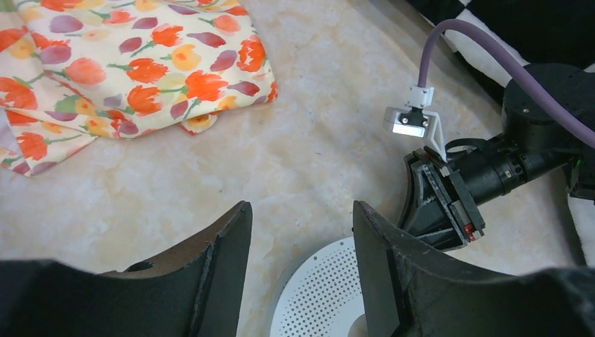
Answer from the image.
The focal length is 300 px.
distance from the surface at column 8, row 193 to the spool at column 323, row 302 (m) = 0.354
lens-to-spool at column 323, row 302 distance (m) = 0.283
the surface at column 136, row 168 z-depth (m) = 0.351
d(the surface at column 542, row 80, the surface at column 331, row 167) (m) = 0.226
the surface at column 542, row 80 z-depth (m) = 0.241
